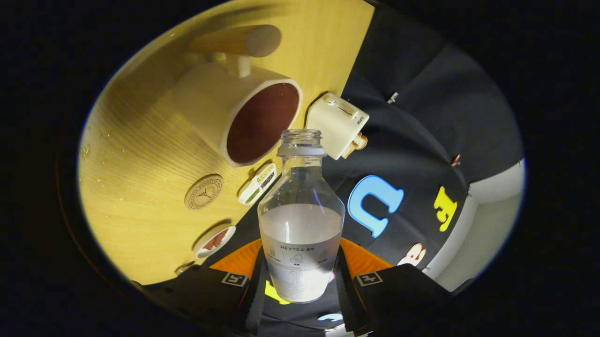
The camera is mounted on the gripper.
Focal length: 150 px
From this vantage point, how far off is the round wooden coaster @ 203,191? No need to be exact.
about 22 cm
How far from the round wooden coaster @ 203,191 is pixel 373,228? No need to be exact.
about 75 cm
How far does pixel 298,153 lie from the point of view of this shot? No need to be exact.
about 9 cm
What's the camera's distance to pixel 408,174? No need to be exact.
about 76 cm
